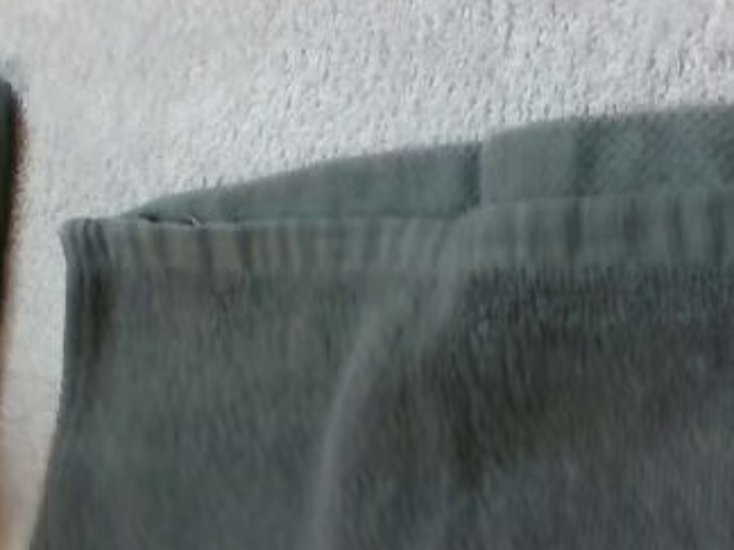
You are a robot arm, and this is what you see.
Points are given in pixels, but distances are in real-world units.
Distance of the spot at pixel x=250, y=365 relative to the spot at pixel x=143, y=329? About 4.7cm.
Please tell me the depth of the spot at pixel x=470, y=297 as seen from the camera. About 29.4cm.
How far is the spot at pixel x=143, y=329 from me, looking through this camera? About 37.9cm.
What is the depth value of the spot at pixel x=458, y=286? About 29.7cm.
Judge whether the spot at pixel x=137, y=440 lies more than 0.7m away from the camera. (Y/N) N.
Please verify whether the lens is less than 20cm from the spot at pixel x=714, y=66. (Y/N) N.
